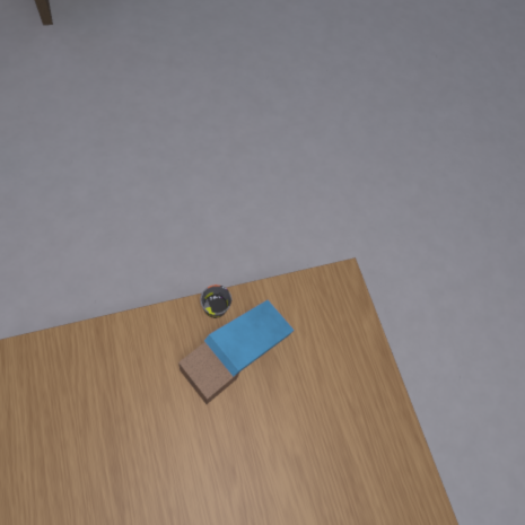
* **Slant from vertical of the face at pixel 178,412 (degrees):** 90°
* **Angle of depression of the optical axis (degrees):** 66°
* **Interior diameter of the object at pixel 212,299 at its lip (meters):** 0.06 meters
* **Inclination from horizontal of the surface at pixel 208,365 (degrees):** 0°
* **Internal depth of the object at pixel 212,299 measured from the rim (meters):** 0.05 meters
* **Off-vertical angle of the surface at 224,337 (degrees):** 59°
